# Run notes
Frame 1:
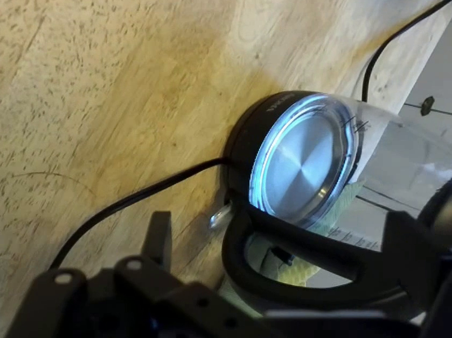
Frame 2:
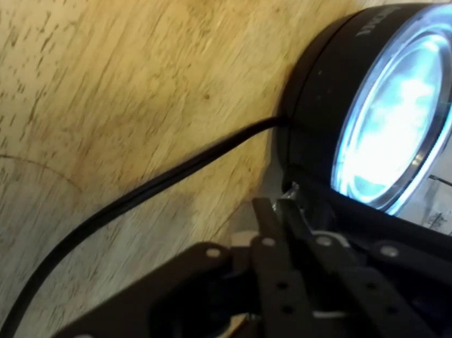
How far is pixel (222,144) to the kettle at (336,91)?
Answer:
6.9cm
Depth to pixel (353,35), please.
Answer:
22.8cm
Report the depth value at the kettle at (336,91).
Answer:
21.8cm
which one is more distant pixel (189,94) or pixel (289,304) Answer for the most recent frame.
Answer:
pixel (189,94)
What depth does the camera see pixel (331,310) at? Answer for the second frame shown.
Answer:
10.6cm
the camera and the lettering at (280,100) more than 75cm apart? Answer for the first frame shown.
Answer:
no
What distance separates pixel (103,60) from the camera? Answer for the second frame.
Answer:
17.0cm
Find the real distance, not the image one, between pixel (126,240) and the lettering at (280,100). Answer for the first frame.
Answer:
19.2cm
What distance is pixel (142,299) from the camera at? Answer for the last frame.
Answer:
9.7cm
